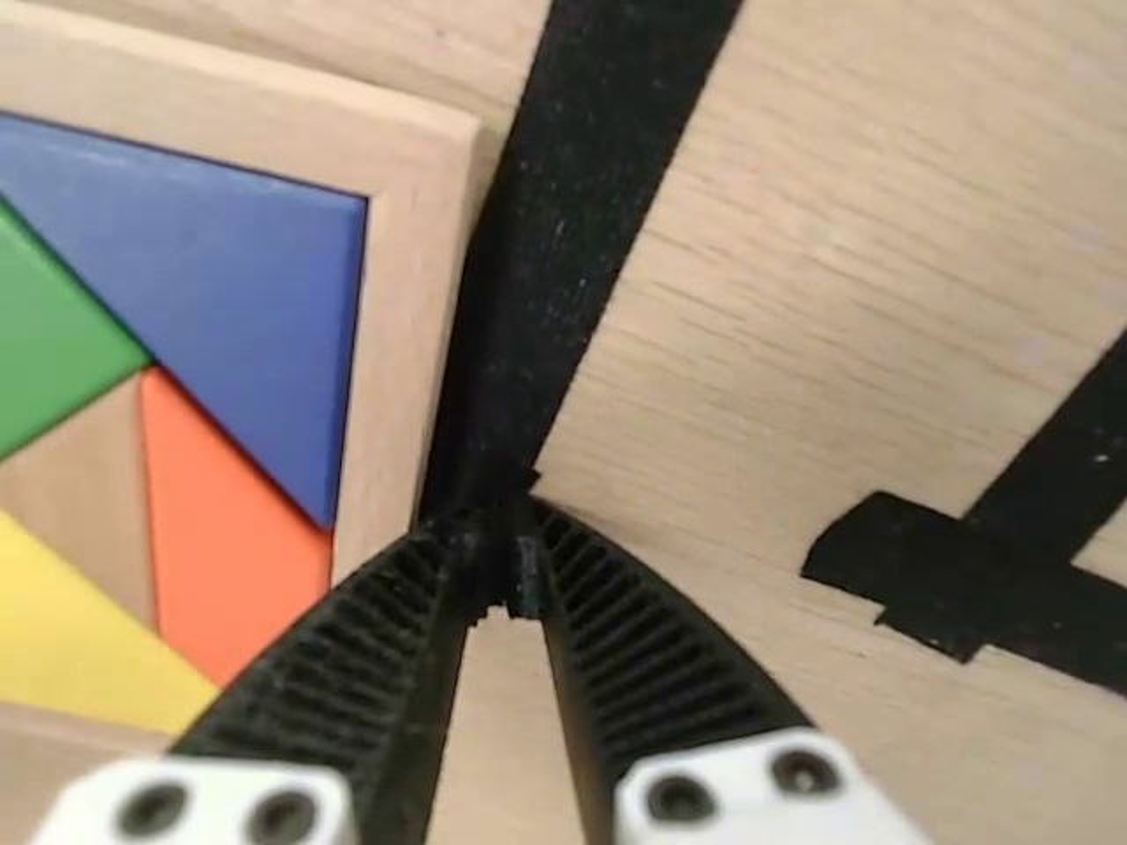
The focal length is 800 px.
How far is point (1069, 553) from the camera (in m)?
0.118
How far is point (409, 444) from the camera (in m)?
0.104
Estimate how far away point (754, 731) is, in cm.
7.9
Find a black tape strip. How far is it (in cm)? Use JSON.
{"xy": [620, 69], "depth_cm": 8.7}
